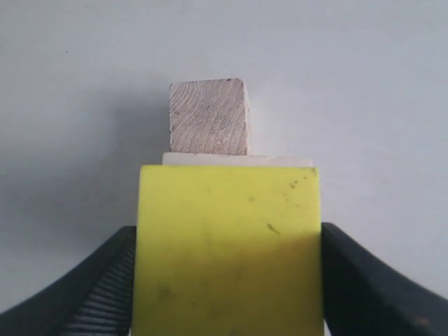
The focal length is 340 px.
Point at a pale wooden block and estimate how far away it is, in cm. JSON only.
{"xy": [208, 110], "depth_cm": 22.2}
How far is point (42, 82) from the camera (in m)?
0.30
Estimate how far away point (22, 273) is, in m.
0.28
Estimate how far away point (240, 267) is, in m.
0.11
